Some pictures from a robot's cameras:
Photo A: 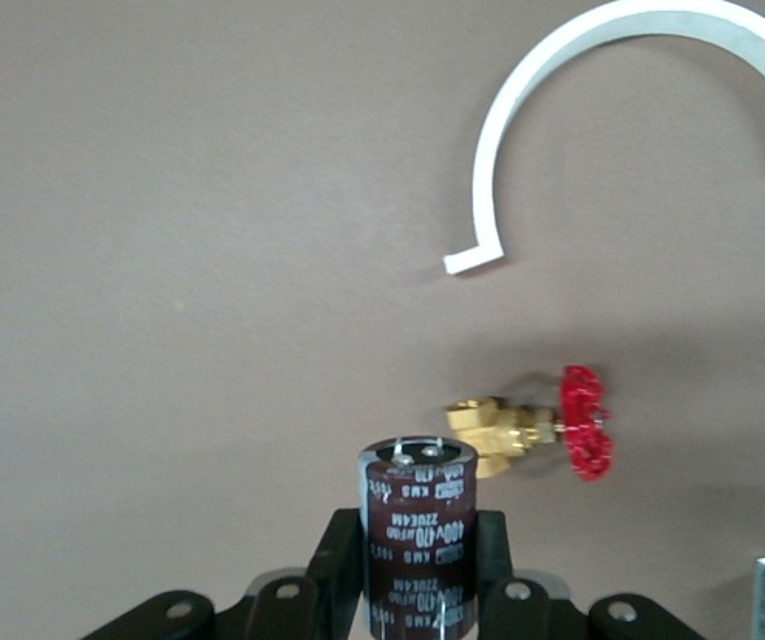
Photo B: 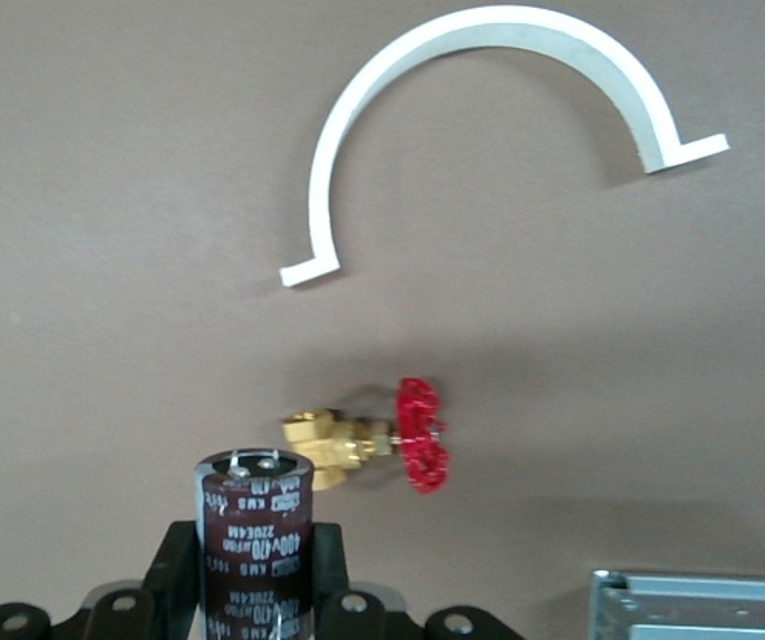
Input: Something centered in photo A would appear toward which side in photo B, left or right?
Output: left
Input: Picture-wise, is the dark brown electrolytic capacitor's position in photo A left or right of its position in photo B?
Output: right
